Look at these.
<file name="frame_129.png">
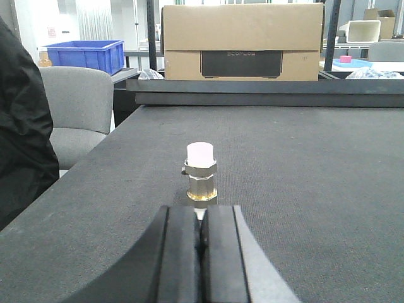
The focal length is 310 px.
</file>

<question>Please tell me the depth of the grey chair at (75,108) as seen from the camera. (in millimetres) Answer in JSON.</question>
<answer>{"answer_mm": 1149}</answer>
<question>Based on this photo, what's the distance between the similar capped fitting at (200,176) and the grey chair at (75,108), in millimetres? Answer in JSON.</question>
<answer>{"answer_mm": 902}</answer>
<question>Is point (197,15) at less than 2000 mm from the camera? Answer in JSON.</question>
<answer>{"answer": true}</answer>
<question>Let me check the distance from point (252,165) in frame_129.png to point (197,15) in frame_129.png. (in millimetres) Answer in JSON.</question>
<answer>{"answer_mm": 530}</answer>
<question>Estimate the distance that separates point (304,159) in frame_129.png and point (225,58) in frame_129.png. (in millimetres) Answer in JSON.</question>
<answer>{"answer_mm": 457}</answer>
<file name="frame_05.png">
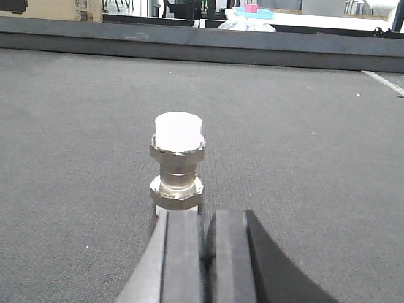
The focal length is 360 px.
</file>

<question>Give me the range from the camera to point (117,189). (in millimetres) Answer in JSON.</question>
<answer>{"answer_mm": 391}</answer>
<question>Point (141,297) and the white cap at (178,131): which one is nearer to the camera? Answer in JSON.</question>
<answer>{"answer": "point (141,297)"}</answer>
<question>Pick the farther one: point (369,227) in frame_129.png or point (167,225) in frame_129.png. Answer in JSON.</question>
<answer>{"answer": "point (369,227) in frame_129.png"}</answer>
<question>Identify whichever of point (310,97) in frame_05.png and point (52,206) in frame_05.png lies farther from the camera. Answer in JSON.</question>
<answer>{"answer": "point (310,97) in frame_05.png"}</answer>
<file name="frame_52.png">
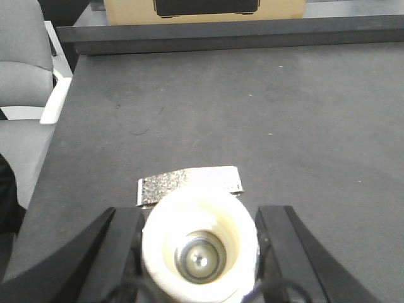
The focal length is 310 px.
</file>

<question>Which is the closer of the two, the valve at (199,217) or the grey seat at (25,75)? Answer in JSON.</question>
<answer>{"answer": "valve"}</answer>
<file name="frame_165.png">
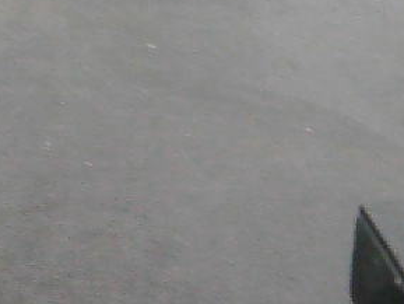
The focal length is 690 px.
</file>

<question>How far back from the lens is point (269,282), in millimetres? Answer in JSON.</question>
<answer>{"answer_mm": 509}</answer>
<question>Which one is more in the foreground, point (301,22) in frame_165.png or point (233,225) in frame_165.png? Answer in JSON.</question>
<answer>{"answer": "point (233,225) in frame_165.png"}</answer>
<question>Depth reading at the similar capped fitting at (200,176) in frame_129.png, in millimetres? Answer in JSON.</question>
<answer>{"answer_mm": 379}</answer>
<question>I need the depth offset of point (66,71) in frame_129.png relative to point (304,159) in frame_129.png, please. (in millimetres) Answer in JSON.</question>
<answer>{"answer_mm": 574}</answer>
